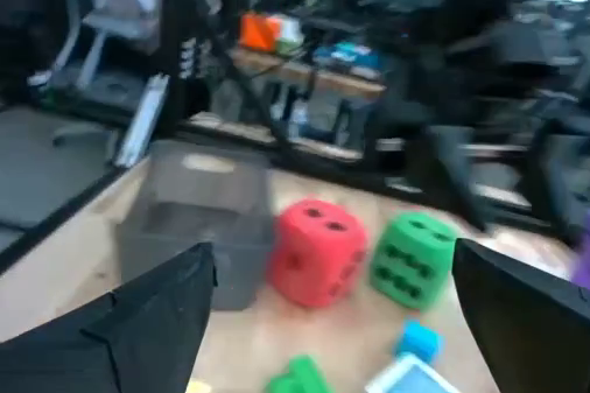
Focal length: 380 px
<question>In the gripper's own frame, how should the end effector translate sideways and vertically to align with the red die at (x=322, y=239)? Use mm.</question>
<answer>right 4 millimetres, down 104 millimetres</answer>
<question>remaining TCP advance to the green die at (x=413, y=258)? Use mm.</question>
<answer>248 millimetres</answer>
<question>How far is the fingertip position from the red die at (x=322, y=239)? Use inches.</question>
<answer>9.5 inches</answer>
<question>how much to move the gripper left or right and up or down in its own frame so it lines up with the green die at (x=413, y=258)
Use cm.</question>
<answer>right 10.0 centimetres, down 14.1 centimetres</answer>
